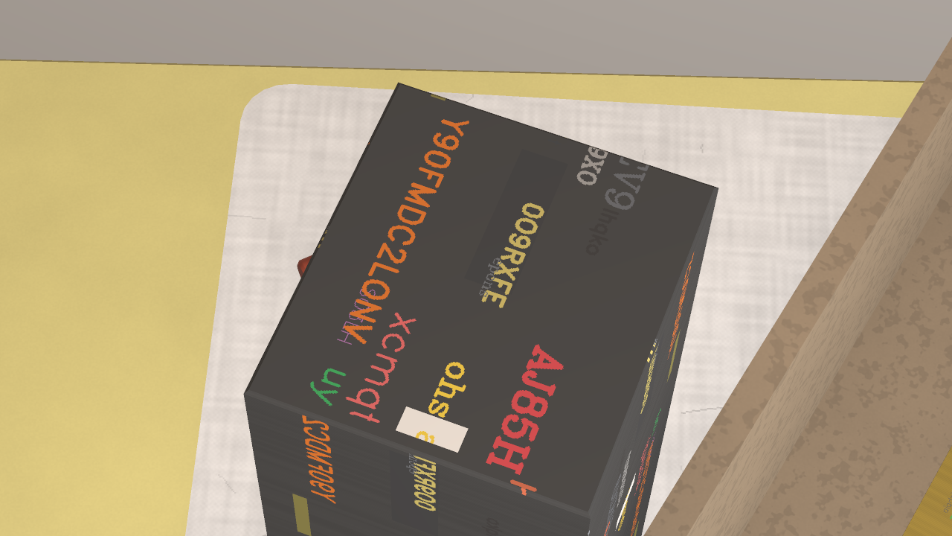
In this picture, how far from the camera is the surface at (161, 251), in cm? Roughly is fine. 65 centimeters
In this picture, how far from the camera is the surface at (272, 246), in cm? Roughly is fine. 66 centimeters
In this picture, how far from the camera is the surface at (285, 346), in cm? Roughly is fine. 40 centimeters
